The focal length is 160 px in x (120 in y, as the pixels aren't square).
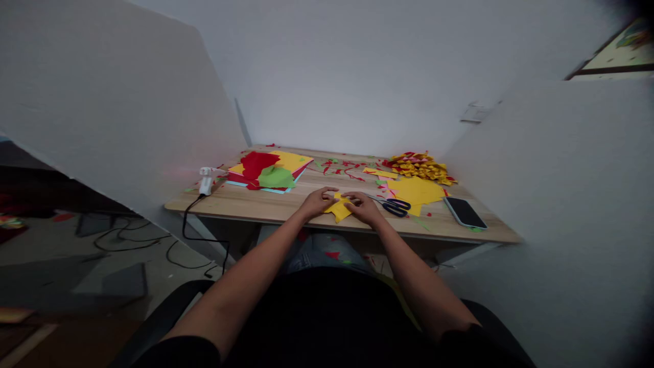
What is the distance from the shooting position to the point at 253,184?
51.4 centimetres

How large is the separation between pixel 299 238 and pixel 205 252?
440 millimetres

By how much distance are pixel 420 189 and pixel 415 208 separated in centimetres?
15.0

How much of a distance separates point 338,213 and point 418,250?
566 mm

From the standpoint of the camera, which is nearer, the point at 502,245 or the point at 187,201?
the point at 187,201

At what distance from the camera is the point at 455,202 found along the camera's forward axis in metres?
0.563

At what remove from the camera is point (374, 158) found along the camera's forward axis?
0.871 meters

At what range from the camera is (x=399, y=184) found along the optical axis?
0.641m

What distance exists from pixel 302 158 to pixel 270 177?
236mm

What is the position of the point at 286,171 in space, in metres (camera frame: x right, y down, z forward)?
(-0.155, -0.052, 0.614)

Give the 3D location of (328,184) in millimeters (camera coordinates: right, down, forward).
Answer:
(6, 9, 591)

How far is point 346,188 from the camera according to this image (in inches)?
22.46

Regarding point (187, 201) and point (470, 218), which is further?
point (470, 218)

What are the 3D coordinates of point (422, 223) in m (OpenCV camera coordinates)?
(0.273, 0.158, 0.455)

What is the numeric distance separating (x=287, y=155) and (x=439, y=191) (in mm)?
684

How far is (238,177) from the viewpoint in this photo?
564 mm

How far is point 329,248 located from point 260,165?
1.373 feet

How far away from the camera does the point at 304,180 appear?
1.951 ft

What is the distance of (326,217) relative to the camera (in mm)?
440

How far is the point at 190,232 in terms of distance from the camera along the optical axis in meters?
0.517
